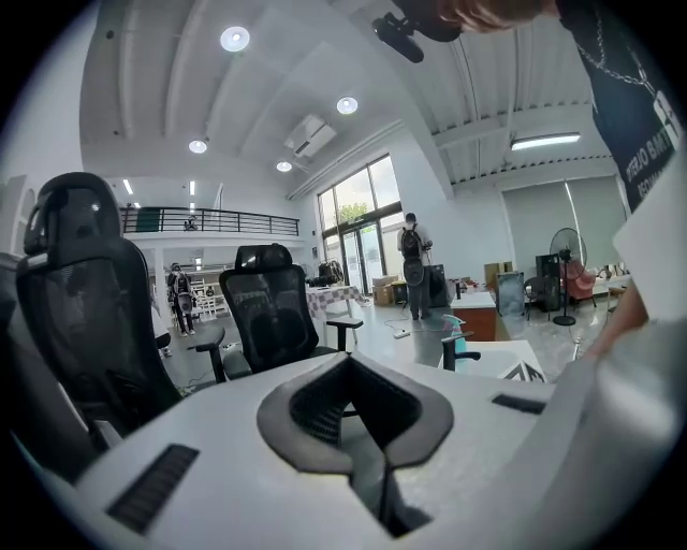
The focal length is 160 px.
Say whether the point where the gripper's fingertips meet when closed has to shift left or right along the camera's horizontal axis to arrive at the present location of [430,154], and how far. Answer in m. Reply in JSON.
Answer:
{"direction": "right", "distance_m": 1.190}

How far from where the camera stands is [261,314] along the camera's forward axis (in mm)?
842

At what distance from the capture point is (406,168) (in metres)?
3.822

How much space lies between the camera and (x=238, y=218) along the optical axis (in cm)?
516.4

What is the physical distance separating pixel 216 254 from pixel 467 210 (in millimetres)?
7694

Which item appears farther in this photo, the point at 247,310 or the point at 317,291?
the point at 317,291

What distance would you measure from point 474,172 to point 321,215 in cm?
534.0

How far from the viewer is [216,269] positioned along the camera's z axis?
4.964 metres

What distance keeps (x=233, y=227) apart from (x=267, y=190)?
2.272m

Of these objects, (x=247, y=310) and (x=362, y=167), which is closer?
(x=247, y=310)

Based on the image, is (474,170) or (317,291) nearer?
(317,291)

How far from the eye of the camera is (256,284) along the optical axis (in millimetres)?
870

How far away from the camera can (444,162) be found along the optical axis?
224.0cm

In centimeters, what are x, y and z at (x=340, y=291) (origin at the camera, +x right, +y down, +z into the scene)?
(-4.5, 20.3, 183.7)

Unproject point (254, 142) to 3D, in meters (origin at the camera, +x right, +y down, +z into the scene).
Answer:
(-3.151, -4.627, 4.348)

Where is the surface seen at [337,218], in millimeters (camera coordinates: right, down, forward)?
(-267, -2071, 5891)

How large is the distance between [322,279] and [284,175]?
526.0 cm

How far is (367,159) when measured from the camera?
4.624 metres

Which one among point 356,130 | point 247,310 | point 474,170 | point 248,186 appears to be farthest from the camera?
point 248,186

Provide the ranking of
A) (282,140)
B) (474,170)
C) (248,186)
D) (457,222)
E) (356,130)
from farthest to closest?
1. (248,186)
2. (282,140)
3. (356,130)
4. (457,222)
5. (474,170)

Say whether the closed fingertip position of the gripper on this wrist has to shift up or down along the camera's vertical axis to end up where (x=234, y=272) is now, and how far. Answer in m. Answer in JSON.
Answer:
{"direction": "up", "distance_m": 0.062}

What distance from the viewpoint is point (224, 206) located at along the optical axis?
487.0 cm

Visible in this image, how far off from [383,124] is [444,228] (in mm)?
3399

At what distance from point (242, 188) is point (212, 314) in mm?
4817

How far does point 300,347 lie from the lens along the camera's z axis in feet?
3.103

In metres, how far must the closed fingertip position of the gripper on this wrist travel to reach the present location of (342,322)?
0.774

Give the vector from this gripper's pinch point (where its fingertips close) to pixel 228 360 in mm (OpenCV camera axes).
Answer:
(-447, 273, 382)
